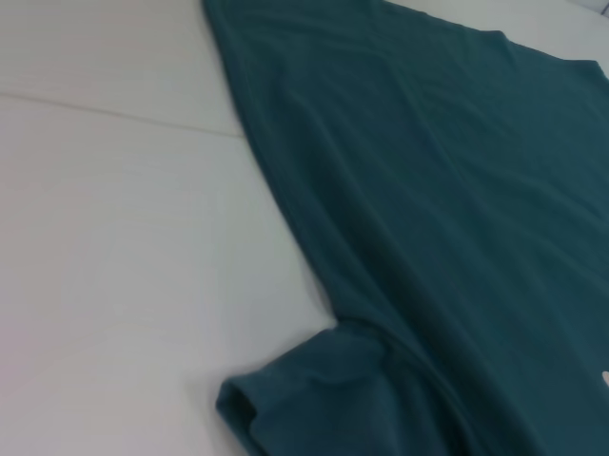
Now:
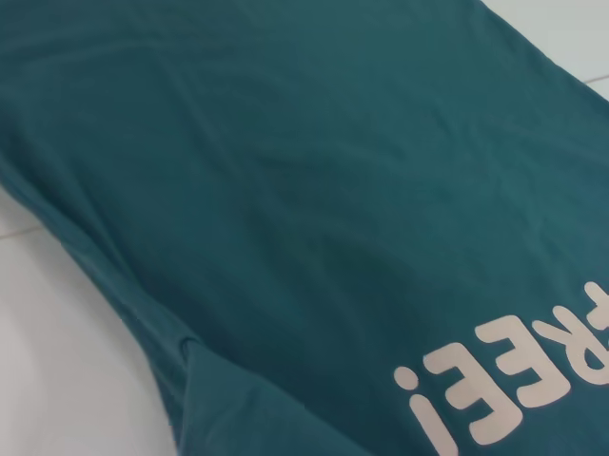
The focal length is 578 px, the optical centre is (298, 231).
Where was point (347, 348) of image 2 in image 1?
[557, 335]
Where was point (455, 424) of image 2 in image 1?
out of view
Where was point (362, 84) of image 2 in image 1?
[555, 148]
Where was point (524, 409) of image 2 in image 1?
out of view
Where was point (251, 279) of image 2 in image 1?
[468, 249]
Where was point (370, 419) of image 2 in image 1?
[582, 399]
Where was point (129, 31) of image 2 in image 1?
[366, 41]
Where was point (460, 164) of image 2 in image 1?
out of view
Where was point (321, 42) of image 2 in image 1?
[519, 107]
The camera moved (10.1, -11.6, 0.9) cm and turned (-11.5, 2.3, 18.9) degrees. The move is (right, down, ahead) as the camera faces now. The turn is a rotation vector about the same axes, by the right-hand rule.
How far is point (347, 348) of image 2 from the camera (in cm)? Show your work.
In image 1: (557, 335)
Lens distortion: small
Without the rotation = (557, 335) rotated by (11.5, -2.3, -18.9) degrees = (530, 135)
Shift in y = 135 - 348 = -213 px
Pixels from centre = 135 - 231 = -96 px
Depth = (focal length * move down - pixels from centre * move ahead) / shift = (578 * (-11.6) - (-96) * 0.9) / (-213) = (-6704.8 - (-86.4)) / (-213) = -6618.4 / (-213) = 31.1 cm
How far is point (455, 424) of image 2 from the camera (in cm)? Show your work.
In image 1: out of view, so can't triangulate
Depth by eye ≈ 29.6 cm
